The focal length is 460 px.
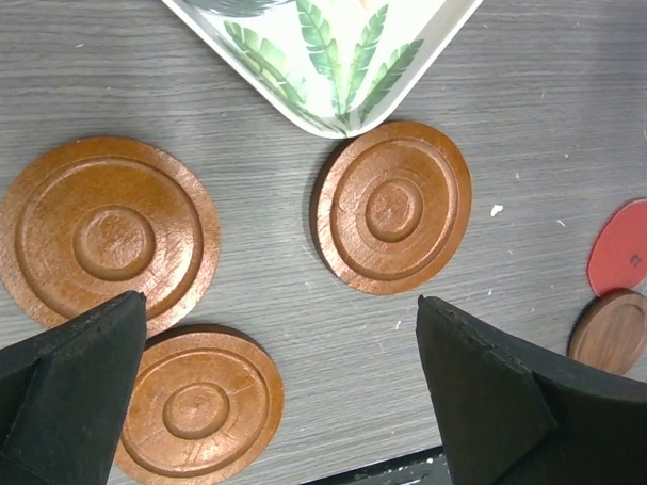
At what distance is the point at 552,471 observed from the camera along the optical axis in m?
0.08

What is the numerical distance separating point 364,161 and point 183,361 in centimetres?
15.7

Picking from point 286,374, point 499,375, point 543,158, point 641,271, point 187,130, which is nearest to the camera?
point 499,375

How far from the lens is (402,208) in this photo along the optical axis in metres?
0.29

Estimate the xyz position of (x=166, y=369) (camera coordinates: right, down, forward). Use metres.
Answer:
(-0.091, 0.073, 0.259)

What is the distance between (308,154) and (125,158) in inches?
3.97

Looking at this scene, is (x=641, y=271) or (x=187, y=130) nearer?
(x=187, y=130)

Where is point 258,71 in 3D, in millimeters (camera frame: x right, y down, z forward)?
(-34, -89, 238)

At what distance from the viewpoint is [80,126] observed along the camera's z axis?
0.712 ft

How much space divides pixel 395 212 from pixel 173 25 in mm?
164

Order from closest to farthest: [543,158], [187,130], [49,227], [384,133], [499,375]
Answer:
[499,375]
[49,227]
[187,130]
[384,133]
[543,158]

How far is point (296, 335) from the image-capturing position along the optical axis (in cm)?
29.7

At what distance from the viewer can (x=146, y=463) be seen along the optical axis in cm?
26.8

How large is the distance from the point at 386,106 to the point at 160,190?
0.13 meters

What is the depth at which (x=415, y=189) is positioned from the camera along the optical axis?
294 mm

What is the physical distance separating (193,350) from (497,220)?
0.23 metres

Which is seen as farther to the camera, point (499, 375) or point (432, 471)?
point (432, 471)

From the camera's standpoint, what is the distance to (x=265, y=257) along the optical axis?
0.27m

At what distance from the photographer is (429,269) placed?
12.26 inches

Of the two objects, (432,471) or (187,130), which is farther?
(432,471)

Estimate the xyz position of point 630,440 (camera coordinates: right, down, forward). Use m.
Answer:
(0.038, 0.025, 0.060)

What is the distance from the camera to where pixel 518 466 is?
8.6cm

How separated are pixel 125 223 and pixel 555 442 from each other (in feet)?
0.70
